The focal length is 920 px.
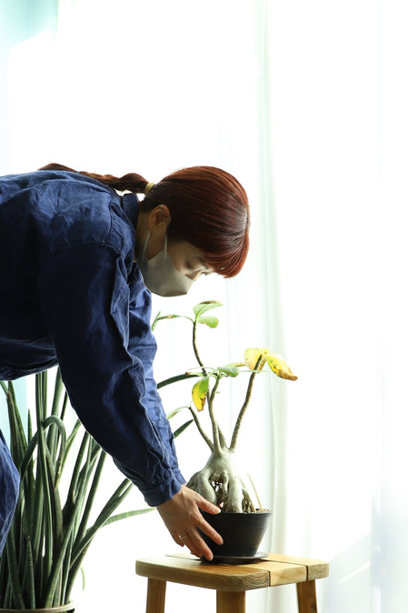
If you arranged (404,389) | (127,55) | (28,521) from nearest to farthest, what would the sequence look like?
(404,389), (28,521), (127,55)

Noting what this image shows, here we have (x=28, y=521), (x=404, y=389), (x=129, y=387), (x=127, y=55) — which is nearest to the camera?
(x=129, y=387)

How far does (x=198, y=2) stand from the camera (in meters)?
2.62

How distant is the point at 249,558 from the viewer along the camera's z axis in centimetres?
179

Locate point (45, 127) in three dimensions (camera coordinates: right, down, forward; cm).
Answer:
(-53, -59, 315)

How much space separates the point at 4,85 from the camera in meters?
3.11

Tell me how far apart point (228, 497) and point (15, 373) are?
50cm

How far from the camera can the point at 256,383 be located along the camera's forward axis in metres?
2.30

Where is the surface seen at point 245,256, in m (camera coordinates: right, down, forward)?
(0.08, -0.09, 1.75)

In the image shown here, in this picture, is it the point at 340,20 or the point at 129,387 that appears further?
the point at 340,20

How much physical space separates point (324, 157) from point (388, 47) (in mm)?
283

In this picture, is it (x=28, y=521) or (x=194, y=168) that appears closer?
(x=194, y=168)

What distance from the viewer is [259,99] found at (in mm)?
2398

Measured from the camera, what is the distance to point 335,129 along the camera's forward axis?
2.21 metres

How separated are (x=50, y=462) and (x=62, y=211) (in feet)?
3.01

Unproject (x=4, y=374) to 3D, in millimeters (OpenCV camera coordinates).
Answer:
(-408, 138, 1876)

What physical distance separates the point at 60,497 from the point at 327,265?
0.98 m

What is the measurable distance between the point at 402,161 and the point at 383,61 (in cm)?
21

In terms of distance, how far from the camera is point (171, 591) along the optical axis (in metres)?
2.41

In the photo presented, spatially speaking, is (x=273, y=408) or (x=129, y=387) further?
(x=273, y=408)

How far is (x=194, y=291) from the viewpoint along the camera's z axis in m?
2.60

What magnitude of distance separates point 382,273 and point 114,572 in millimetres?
1277

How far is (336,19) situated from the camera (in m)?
2.24
